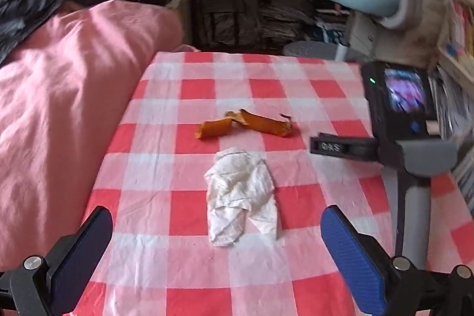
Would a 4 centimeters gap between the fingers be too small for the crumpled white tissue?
yes

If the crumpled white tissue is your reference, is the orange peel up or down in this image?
up

